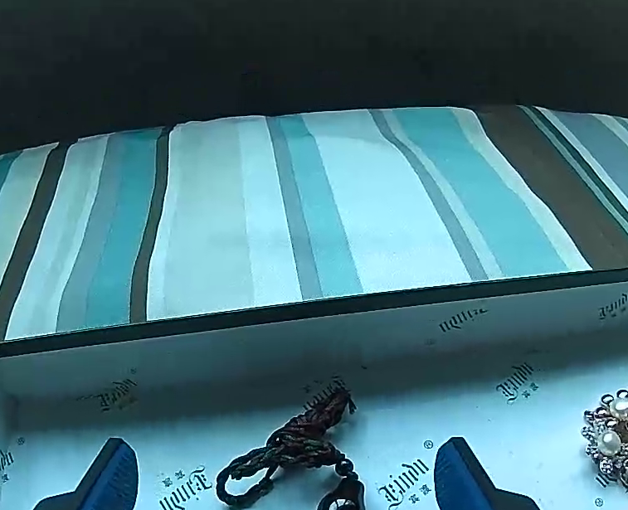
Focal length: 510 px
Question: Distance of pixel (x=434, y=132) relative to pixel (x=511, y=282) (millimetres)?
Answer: roughly 191 millimetres

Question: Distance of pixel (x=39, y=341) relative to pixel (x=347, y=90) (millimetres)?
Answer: roughly 505 millimetres

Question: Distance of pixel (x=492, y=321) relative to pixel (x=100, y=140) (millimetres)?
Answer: roughly 303 millimetres

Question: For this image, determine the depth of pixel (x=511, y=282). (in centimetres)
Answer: It's about 17 centimetres away.

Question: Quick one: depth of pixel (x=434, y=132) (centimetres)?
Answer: About 34 centimetres.

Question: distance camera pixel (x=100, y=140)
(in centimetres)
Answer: 35 centimetres or so.

